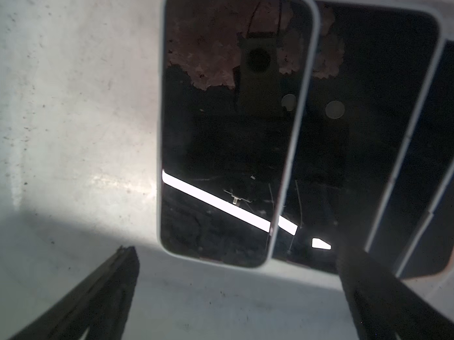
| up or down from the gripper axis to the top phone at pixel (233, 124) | up |
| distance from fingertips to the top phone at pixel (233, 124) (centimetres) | 6.4 |
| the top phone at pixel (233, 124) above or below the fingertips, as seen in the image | above |
